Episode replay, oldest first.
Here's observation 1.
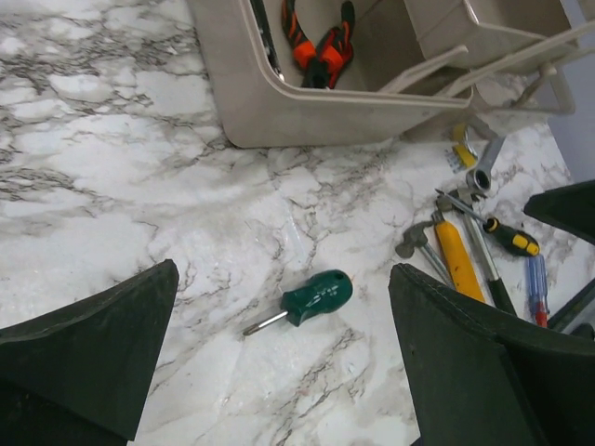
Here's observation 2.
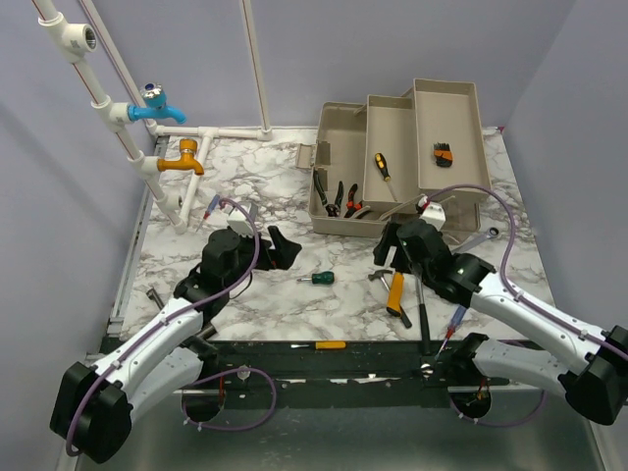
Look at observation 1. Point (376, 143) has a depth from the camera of 0.409 meters.
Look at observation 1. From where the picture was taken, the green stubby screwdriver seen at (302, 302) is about 0.280 meters away.
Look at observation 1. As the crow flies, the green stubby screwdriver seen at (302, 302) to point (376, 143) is 0.217 meters.
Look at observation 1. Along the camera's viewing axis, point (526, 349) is 0.062 meters out.
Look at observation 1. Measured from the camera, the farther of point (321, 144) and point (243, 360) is point (321, 144).
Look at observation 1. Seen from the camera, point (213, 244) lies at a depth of 0.284 meters.
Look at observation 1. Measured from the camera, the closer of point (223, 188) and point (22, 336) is point (22, 336).
